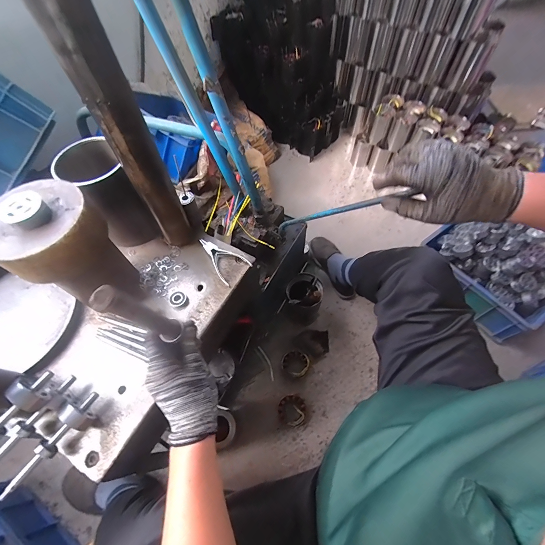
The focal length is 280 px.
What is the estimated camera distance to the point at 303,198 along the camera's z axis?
51.41 inches

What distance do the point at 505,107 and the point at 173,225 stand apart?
2.10m

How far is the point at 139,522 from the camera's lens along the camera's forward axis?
37.0 centimetres

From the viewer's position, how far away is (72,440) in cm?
44.6

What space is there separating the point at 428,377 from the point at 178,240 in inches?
22.05

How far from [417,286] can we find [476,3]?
3.931 ft

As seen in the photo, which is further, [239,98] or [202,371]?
[239,98]

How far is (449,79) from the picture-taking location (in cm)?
115.6

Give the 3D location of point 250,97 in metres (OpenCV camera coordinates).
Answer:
(-0.107, -0.850, 1.362)

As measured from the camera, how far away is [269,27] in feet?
3.87

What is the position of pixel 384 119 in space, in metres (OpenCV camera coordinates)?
(0.483, -0.663, 1.216)

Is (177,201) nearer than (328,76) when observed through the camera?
Yes

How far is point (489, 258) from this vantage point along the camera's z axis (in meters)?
0.87

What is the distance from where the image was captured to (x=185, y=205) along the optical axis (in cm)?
60.7

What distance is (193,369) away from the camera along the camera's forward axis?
36.4cm

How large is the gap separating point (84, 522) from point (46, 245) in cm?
80.3

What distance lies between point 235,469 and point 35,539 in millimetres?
495

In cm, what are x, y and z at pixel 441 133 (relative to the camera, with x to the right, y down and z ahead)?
(67.1, -55.0, 111.5)

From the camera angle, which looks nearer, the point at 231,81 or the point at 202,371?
the point at 202,371

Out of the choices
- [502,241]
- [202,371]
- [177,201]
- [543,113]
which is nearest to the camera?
[202,371]

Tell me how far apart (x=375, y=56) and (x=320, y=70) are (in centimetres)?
24.6

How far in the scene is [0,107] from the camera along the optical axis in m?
0.51

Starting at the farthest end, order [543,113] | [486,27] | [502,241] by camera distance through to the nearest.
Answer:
[543,113]
[486,27]
[502,241]
